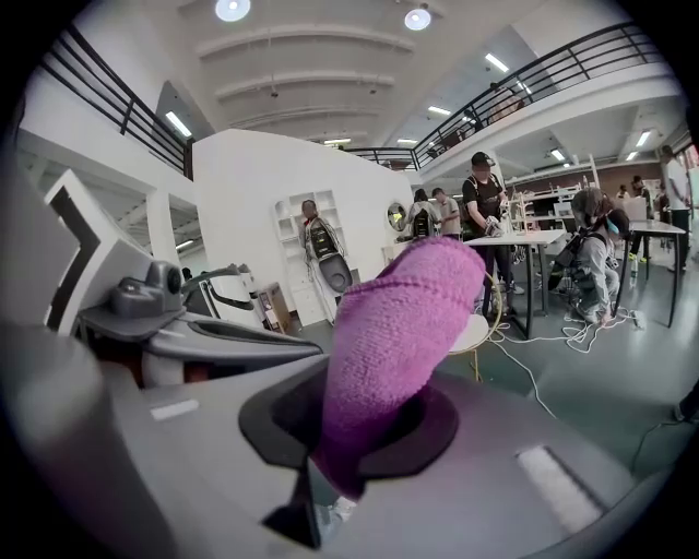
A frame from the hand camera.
Quick one: the point at x=413, y=178 or the point at x=295, y=179, which is farther out from the camera?
Answer:
point at x=413, y=178
How far do you reckon the point at x=381, y=126 is from the point at x=295, y=179? Give it in m. Leave out the unit.
Answer:
6.06
What's the as-the-crow-flies distance from the point at x=284, y=320 to the point at x=237, y=246? Give it in m. Leave out the unit.
Answer:
1.36
